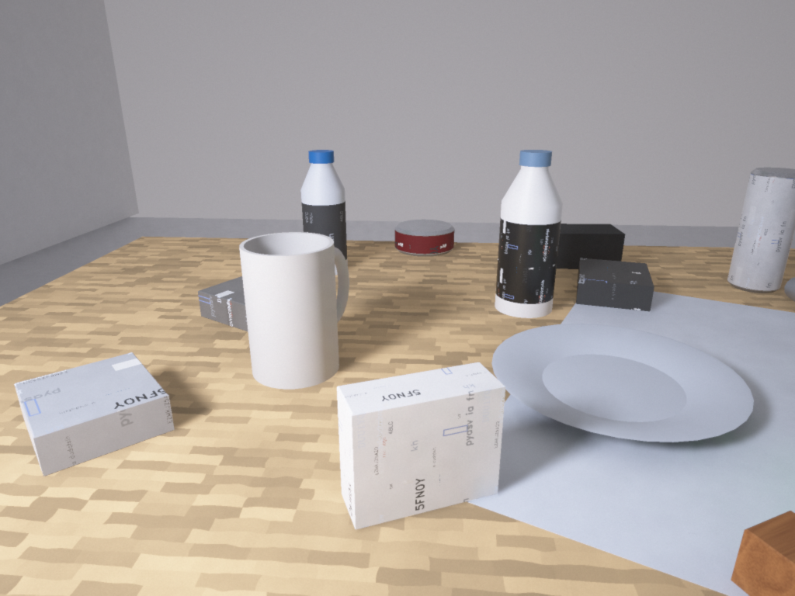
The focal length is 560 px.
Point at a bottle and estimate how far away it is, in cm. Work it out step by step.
Location: (324, 200)
Edges: (302, 207), (345, 205)
Size in pixels = sqrt((345 - 302)**2 + (207 - 205)**2) = 43 px
True size ~ 5.1 cm
Distance from the camera = focal length * true size / size in pixels = 560 * 5.1 / 43 = 66.4 cm
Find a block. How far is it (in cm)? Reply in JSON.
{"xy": [588, 244], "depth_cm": 70.7}
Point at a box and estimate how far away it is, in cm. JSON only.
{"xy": [92, 411], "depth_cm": 35.2}
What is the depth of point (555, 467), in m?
0.34
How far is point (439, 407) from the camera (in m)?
0.29
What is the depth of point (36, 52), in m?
4.04
